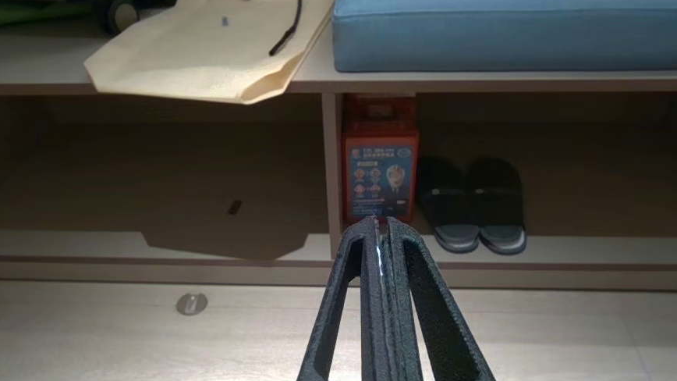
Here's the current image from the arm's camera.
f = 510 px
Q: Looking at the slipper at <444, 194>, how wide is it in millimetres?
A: 96
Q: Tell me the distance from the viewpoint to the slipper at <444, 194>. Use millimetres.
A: 1017
